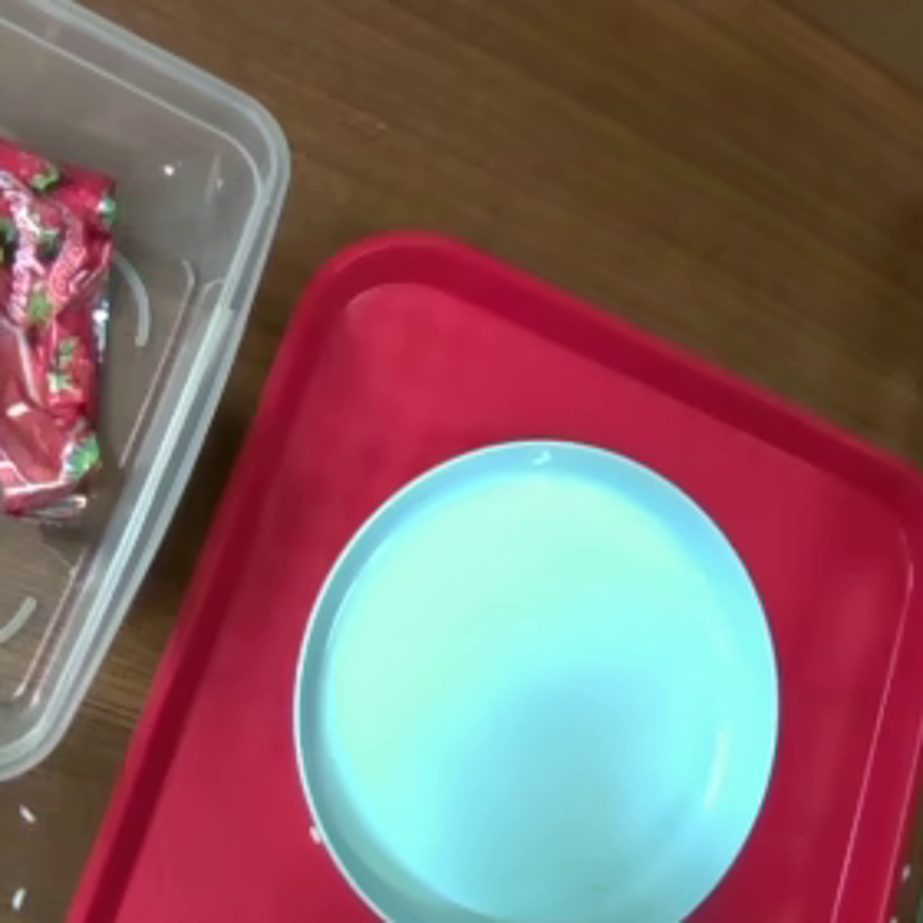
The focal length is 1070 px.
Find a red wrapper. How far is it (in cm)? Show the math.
Position in the image: (28, 225)
Endpoints: (8, 513), (32, 151)
Apparent size = sqrt((32 - 8)^2 + (513 - 151)^2) = 363 px
Physical size ≈ 10.9 cm
Distance from the camera = focal length * physical size / apparent size = 1070 * 10.9 / 363 = 32.1 cm
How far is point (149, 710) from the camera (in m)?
0.34
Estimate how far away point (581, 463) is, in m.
0.40
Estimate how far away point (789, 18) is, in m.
0.48
